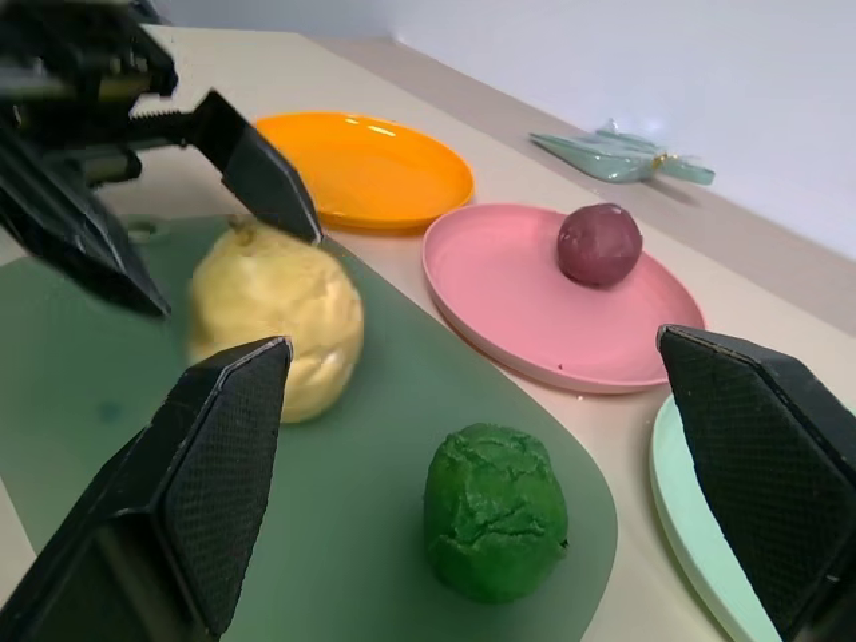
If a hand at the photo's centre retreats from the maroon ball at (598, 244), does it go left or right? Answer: left
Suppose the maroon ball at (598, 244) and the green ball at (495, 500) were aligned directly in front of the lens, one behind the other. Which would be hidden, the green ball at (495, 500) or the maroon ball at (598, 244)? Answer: the maroon ball
